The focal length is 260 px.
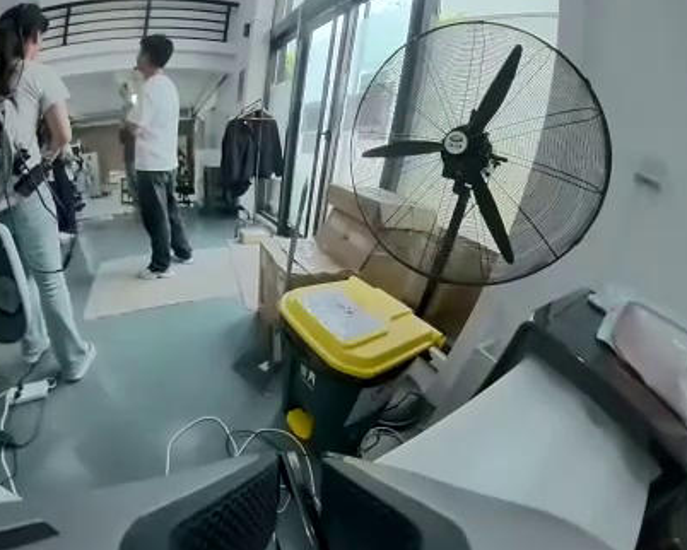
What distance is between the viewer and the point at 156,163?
1430 mm

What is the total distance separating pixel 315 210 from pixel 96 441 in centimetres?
251.2

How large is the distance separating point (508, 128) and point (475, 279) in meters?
0.436

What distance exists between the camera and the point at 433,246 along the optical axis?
895 millimetres

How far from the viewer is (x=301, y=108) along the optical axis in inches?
108.89

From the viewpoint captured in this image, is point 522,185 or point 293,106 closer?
point 522,185

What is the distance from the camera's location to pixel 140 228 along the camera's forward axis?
285.2cm

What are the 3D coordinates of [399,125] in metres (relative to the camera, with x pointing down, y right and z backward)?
(-1.022, 0.395, -1.698)

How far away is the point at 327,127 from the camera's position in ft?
7.670

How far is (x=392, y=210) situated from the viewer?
4.001ft

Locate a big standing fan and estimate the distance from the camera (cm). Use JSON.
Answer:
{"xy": [482, 156], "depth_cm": 68.2}

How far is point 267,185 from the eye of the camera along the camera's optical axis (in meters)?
3.928

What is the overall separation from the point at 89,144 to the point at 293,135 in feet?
14.845

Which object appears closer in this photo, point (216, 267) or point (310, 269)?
point (310, 269)

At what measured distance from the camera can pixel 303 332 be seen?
2.167ft

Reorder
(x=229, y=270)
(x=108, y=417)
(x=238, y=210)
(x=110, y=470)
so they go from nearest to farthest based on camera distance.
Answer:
(x=110, y=470) → (x=108, y=417) → (x=229, y=270) → (x=238, y=210)

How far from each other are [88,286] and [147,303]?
69.6 centimetres

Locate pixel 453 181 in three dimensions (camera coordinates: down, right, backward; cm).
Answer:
(-29.7, 34.8, -79.8)
